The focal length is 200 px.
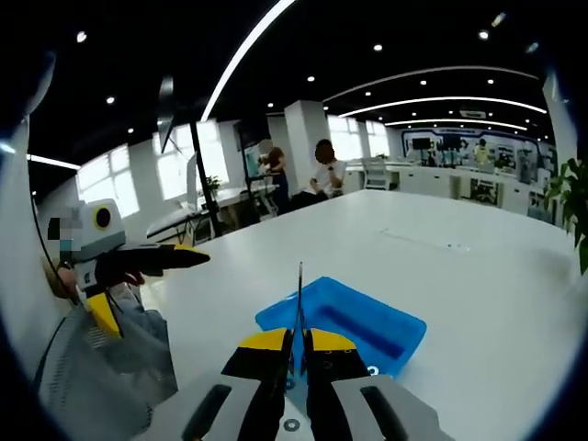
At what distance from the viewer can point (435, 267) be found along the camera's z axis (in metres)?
0.317

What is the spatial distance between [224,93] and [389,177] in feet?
10.691

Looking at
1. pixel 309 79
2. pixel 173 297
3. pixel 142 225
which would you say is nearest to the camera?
pixel 173 297

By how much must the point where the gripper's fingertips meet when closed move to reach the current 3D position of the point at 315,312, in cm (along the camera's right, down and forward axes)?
(2.4, 5.7, 14.9)

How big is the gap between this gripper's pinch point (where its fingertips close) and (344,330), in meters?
0.143

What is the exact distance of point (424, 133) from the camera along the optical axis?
4.457 m

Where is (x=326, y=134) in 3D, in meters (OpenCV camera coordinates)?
(0.663, -2.214, 3.889)

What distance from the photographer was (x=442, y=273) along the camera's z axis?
0.963 feet

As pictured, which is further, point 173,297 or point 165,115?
point 165,115

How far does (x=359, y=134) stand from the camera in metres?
5.234

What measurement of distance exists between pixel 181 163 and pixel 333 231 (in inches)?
162.62

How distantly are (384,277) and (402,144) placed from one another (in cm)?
652.4

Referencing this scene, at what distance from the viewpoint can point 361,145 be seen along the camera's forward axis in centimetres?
535.1

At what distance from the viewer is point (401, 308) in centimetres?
25.1

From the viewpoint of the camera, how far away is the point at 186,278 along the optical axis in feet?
1.451

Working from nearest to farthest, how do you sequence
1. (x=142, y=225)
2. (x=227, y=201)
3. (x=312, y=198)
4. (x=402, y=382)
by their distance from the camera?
(x=402, y=382) → (x=227, y=201) → (x=312, y=198) → (x=142, y=225)

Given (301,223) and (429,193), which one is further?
(429,193)

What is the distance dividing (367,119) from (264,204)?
494.7 cm

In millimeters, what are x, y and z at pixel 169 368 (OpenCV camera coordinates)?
(-191, 203, 191)

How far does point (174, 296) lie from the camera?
1.208 ft

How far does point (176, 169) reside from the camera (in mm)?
3415

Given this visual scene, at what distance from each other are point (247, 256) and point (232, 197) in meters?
1.673

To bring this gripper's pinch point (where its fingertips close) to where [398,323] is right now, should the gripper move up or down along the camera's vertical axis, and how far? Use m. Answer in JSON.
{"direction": "down", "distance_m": 0.040}

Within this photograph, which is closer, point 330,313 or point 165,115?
point 330,313

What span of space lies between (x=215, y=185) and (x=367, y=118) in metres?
5.042

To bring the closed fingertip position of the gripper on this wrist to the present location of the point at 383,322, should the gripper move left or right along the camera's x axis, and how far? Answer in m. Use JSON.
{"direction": "right", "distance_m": 0.100}

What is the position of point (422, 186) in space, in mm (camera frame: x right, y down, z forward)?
(1639, -628, 2104)
